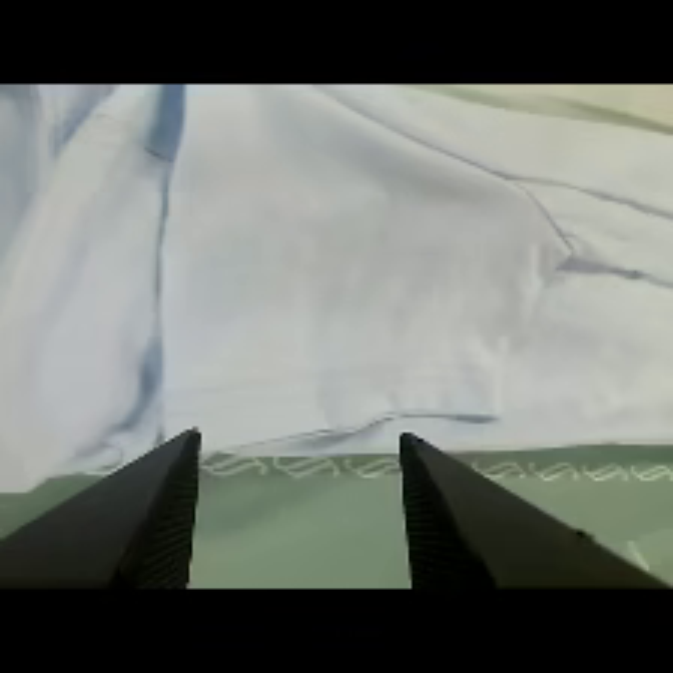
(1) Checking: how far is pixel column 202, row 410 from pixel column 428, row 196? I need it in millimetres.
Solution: 147 millimetres
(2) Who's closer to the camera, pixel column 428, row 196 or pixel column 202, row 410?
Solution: pixel column 202, row 410
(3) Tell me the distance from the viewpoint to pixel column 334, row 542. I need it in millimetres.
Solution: 319 millimetres
